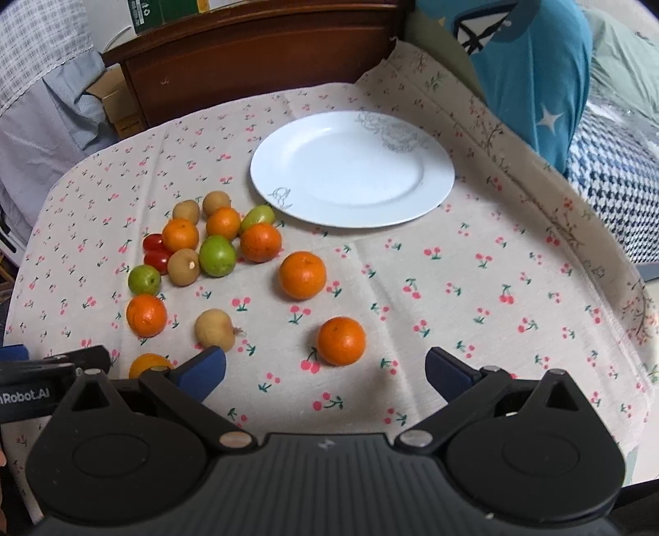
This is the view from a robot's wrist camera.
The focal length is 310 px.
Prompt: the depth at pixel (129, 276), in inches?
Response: 8.3 inches

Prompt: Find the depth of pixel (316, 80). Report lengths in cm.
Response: 42.6 centimetres

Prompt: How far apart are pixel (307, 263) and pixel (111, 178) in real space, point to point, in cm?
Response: 34.0 centimetres

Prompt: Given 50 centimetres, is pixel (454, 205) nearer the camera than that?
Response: Yes

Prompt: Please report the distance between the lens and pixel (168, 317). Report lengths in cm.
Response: 21.4 centimetres

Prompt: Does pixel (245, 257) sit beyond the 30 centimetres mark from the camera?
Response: No

